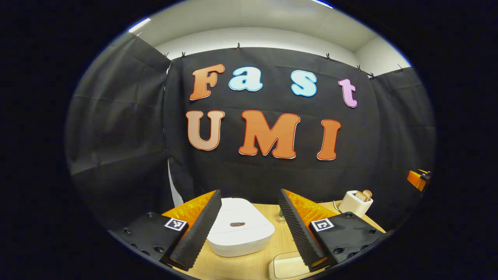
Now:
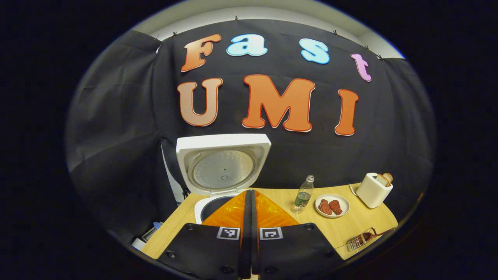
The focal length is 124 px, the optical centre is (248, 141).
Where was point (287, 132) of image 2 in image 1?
[275, 159]
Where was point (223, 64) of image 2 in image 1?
[225, 97]
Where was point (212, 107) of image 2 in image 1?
[215, 136]
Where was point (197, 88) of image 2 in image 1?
[203, 117]
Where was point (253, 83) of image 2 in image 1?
[249, 117]
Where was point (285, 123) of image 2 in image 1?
[274, 151]
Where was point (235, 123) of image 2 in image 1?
[234, 150]
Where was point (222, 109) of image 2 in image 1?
[223, 138]
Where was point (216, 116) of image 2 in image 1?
[218, 143]
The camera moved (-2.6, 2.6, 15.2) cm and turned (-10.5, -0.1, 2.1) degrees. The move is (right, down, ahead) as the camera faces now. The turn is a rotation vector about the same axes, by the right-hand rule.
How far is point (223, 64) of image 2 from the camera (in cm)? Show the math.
Same point in image 1: (225, 97)
Lens distortion: too large to triangulate
Estimated depth: about 52.8 cm
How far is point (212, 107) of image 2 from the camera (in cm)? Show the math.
Same point in image 1: (215, 136)
Lens distortion: too large to triangulate
Estimated depth: about 62.1 cm
